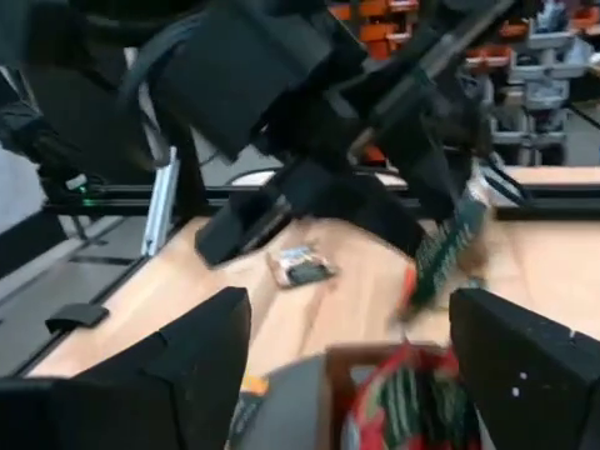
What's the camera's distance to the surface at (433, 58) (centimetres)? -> I'd estimate 15.7 centimetres.
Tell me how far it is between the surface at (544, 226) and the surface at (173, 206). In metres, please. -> My estimate is 0.475 metres.
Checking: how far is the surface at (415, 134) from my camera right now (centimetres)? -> About 15.8 centimetres.
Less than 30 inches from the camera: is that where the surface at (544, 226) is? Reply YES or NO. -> YES
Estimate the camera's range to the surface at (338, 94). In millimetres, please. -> 163 millimetres or so.
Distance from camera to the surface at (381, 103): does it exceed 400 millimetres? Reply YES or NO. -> NO
